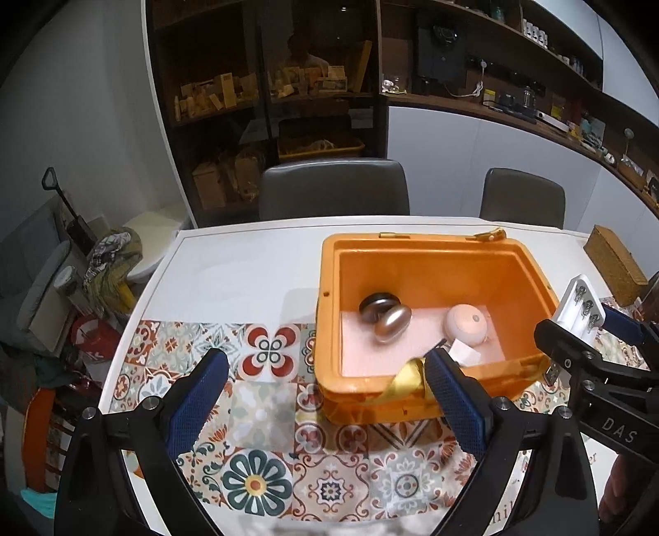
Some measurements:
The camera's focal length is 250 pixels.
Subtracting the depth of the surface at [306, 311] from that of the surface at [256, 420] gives -124 mm.
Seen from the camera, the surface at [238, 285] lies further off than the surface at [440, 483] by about 250 mm.
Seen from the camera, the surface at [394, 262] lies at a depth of 321 mm.
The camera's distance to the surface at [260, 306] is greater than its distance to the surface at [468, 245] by 129 mm.
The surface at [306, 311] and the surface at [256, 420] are 192 mm apart.
